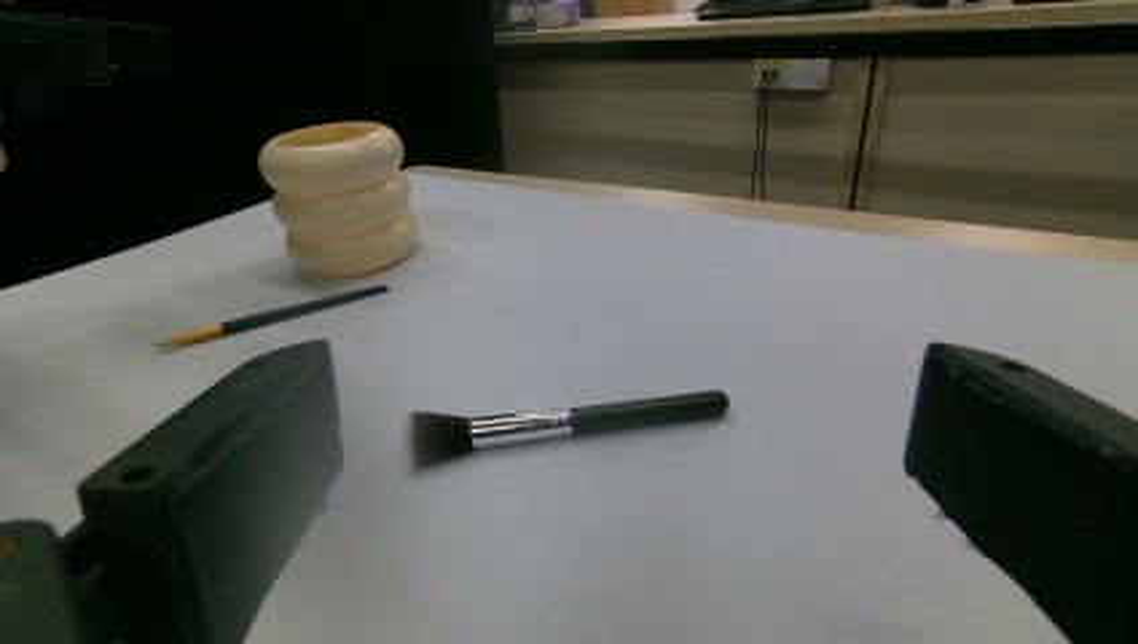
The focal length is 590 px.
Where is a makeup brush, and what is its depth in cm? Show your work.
Location: (449, 436)
Endpoints: (411, 439), (721, 416)
Size in pixels = sqrt((721 - 411)**2 + (439 - 416)**2) = 311 px
Actual size ~ 14.4 cm
Depth = focal length * actual size / size in pixels = 590 * 14.4 / 311 = 27.3 cm
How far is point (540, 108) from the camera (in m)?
1.736
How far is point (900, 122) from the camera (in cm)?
135.0
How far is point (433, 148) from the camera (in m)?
1.354
